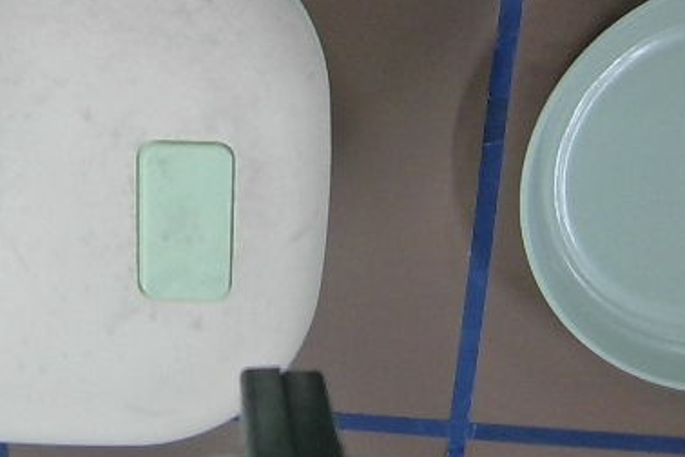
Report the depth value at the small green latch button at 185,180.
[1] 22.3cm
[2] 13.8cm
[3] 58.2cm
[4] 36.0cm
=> [1] 22.3cm
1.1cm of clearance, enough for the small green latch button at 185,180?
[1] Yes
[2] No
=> [2] No
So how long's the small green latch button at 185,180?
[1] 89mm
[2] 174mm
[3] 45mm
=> [3] 45mm
